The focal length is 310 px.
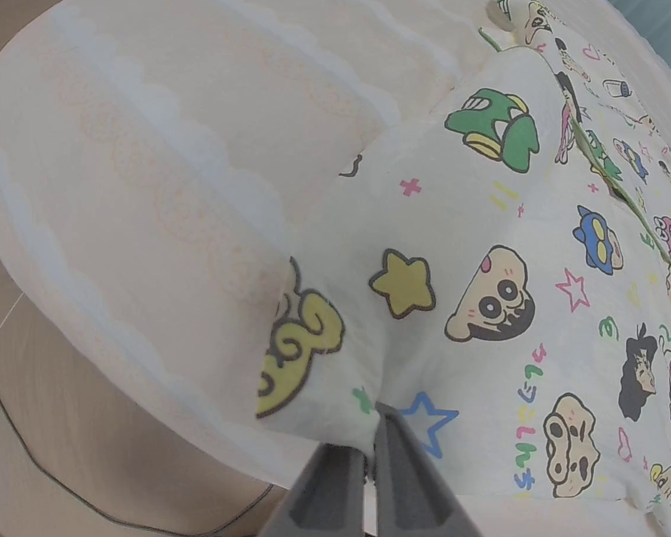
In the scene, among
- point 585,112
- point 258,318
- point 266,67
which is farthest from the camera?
point 585,112

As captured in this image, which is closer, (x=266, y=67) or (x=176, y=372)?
(x=176, y=372)

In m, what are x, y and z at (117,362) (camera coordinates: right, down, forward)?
(-0.084, 0.037, 0.103)

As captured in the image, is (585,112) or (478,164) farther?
(585,112)

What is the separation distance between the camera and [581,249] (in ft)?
0.432

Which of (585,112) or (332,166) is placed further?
(585,112)

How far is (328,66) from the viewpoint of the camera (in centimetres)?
13.5

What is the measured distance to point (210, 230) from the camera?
0.340ft

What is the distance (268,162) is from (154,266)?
0.057 m

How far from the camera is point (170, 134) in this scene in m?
0.107

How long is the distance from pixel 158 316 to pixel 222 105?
0.087 meters

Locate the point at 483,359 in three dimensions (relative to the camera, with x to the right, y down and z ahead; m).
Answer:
(0.055, 0.035, 0.104)

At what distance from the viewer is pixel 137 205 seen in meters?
0.103

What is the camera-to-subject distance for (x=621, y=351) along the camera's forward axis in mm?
122

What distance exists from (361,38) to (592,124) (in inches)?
7.12

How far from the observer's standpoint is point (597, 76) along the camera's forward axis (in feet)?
0.682

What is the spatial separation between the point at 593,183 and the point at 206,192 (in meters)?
0.217

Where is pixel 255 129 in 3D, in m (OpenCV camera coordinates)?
(-0.033, -0.055, 0.115)

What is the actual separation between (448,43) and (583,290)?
7.23 inches

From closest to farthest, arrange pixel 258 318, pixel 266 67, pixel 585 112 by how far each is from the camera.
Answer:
pixel 258 318
pixel 266 67
pixel 585 112

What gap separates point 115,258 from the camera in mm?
101

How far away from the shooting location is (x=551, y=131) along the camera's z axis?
4.73 inches

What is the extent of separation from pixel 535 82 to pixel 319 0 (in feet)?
0.460
